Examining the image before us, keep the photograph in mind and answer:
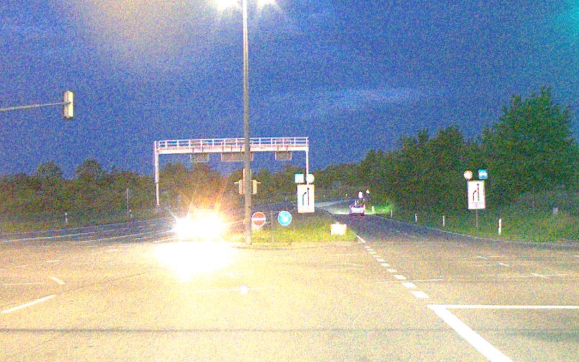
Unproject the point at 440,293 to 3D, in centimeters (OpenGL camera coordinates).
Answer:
(301, -215, -2068)

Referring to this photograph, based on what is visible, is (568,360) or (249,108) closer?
(568,360)

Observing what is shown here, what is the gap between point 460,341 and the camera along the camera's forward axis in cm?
1292

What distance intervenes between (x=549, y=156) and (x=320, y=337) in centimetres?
6327

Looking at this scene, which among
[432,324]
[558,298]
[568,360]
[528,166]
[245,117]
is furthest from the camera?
[528,166]

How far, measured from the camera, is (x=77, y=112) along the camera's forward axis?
4924 centimetres

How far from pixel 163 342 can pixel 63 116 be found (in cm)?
3750

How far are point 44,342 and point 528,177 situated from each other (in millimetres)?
65247

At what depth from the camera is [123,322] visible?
15.1m

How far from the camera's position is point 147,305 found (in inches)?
708

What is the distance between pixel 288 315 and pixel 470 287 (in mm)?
7108

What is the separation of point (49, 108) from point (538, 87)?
39.3m

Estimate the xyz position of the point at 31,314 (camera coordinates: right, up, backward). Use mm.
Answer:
(-3973, -1971, -16309)

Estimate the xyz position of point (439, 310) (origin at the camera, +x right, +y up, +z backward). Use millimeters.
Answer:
(2476, -2034, -17028)

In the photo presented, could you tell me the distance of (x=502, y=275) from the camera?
27054 mm

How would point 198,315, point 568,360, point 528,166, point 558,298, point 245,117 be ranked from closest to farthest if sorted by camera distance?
point 568,360
point 198,315
point 558,298
point 245,117
point 528,166

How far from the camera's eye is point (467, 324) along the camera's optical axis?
14891 mm

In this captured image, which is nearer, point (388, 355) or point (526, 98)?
point (388, 355)

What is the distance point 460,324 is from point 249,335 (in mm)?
3225

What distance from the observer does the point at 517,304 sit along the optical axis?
18.0 meters

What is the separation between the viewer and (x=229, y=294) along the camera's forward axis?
2047 centimetres

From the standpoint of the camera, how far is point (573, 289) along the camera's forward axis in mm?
21867

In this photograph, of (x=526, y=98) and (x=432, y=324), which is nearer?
(x=432, y=324)
